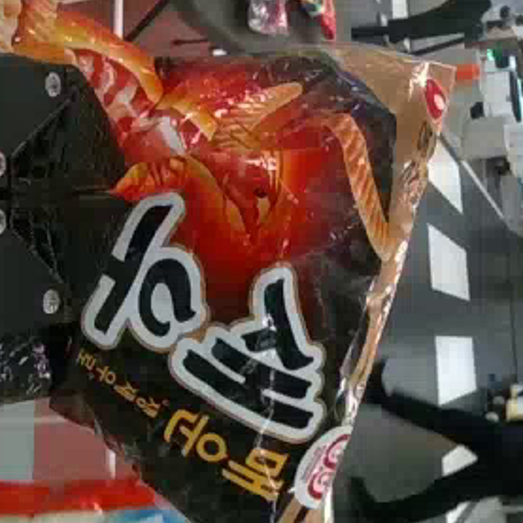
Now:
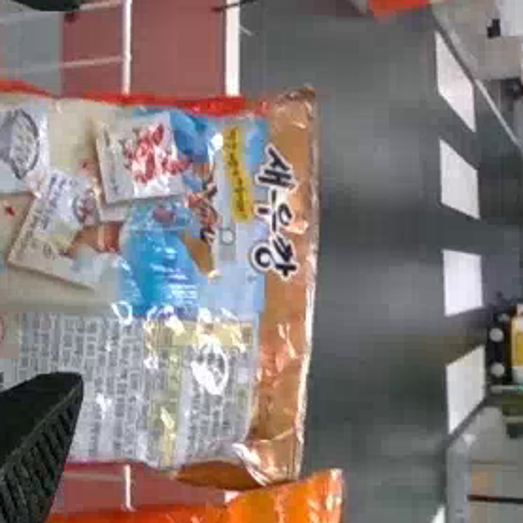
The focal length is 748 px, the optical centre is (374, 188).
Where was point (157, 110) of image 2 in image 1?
[148, 513]
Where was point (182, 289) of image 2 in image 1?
out of view
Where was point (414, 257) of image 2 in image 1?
[406, 346]
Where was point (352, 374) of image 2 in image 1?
[345, 476]
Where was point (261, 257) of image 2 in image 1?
out of view
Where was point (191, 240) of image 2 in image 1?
out of view
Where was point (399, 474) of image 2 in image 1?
out of view
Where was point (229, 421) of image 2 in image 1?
out of view
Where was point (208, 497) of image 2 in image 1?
out of view
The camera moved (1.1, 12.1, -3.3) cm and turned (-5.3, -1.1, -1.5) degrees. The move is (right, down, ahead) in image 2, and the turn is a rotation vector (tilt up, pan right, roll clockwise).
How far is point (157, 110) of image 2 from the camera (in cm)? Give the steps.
In image 1: (148, 513)
Lens distortion: small
Without the rotation = (148, 513) rotated by (5.3, 1.1, 1.5) degrees = (164, 427)
Disparity in y = 427 - 110 = 317 px
Pixels from centre = 427 - 188 = 239 px
Depth = (focal length * move down - pixels from centre * move ahead) / disparity = (748 * 12.1 - 239 * (-3.3)) / 317 = (9050.8 - (-788.7)) / 317 = 9839.5 / 317 = 31.0 cm
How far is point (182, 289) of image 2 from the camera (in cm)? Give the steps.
In image 1: out of view, so can't triangulate
Estimated depth ~ 28.5 cm
